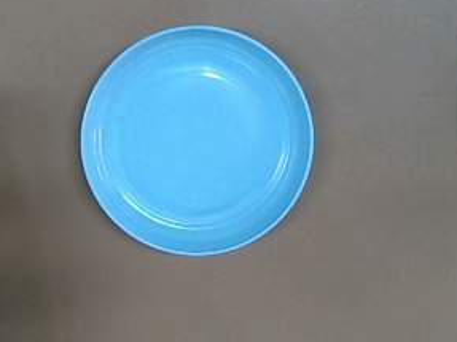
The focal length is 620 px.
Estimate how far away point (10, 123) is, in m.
0.55
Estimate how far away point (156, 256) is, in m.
0.57
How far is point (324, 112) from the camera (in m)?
0.55
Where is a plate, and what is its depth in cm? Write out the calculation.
Pixel: (198, 121)
Endpoints: (82, 140), (312, 140)
Size in the image = 312 − 82 = 230 px
Real size ≈ 19.9 cm
Depth = focal length × real size / size in the image = 620 × 19.9 / 230 = 53.6 cm
